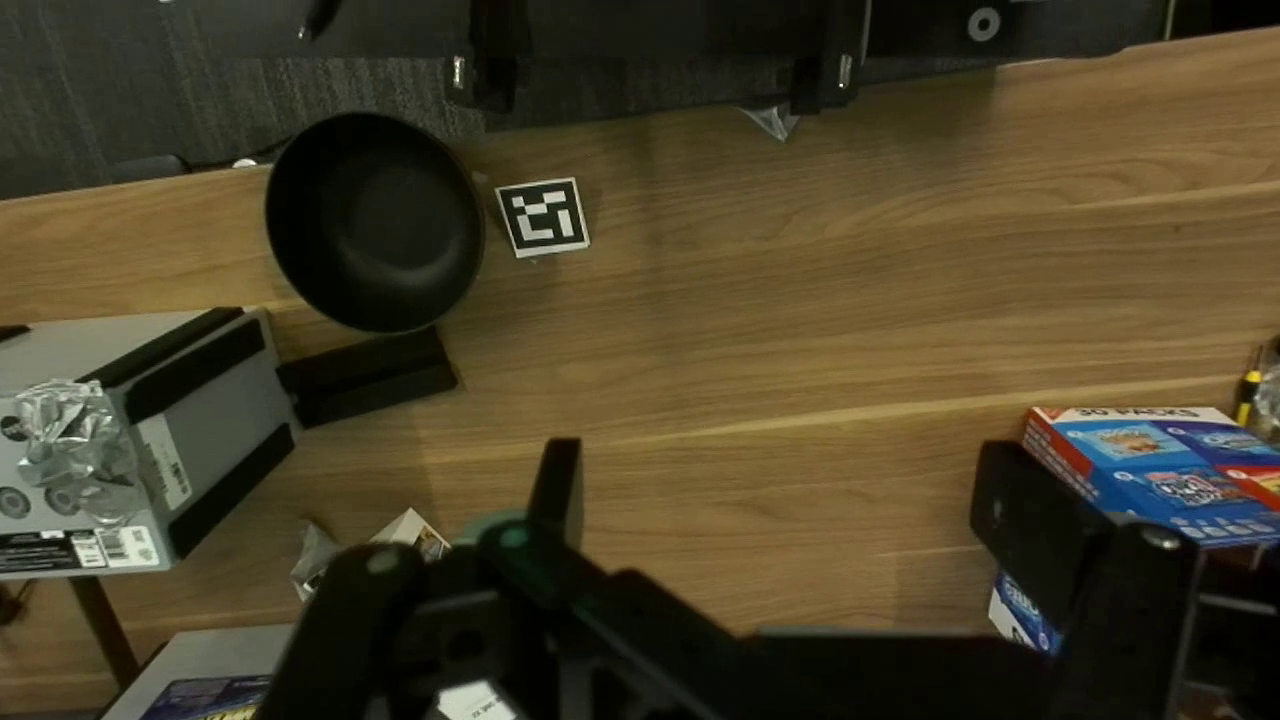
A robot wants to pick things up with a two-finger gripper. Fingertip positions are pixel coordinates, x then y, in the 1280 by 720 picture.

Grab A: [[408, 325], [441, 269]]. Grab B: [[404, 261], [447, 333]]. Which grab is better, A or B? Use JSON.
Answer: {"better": "B", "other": "too_narrow"}

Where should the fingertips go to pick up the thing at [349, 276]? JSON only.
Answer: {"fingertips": [[407, 266], [441, 328]]}

